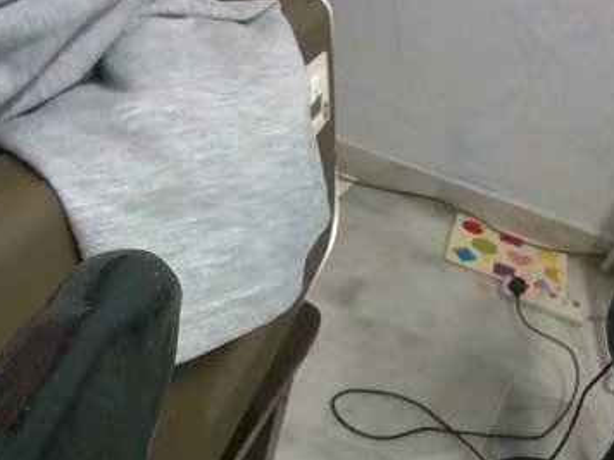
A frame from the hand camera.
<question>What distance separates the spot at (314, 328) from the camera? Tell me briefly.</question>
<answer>The camera is separated from the spot at (314, 328) by 66.7cm.</answer>
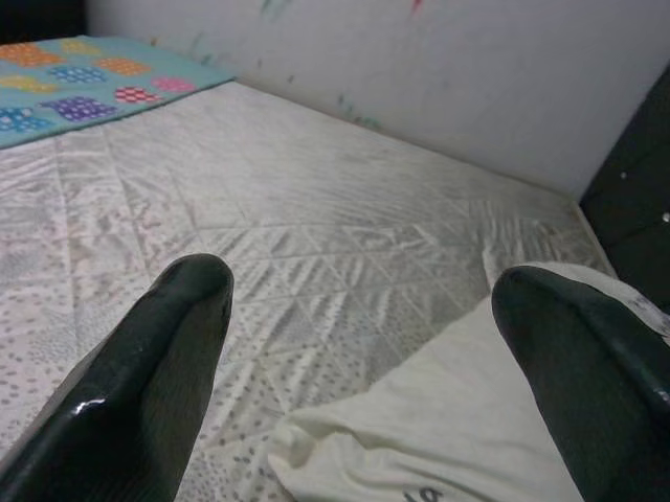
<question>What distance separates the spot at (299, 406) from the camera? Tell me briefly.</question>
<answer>The camera is separated from the spot at (299, 406) by 51.9cm.</answer>
